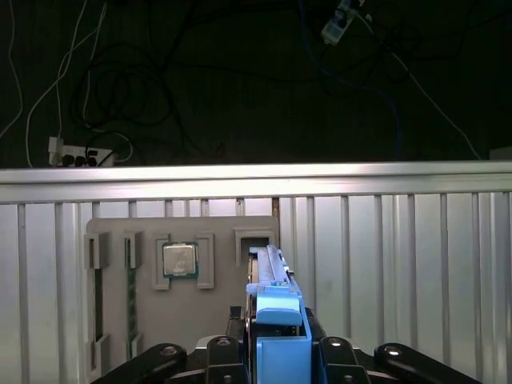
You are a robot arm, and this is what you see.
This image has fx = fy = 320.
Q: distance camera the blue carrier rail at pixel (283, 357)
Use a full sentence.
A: The range from the camera to the blue carrier rail at pixel (283, 357) is 11.5 cm.
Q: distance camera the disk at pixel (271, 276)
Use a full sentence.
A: The range from the camera to the disk at pixel (271, 276) is 16.4 cm.
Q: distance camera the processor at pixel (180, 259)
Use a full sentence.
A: The range from the camera to the processor at pixel (180, 259) is 33.2 cm.
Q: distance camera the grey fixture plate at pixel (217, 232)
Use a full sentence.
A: The range from the camera to the grey fixture plate at pixel (217, 232) is 34.3 cm.
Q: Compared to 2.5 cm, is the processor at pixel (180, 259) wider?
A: yes
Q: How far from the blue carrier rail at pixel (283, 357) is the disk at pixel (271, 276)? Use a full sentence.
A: In the real scene, the disk at pixel (271, 276) and the blue carrier rail at pixel (283, 357) are separated by 5.2 cm, point to point.
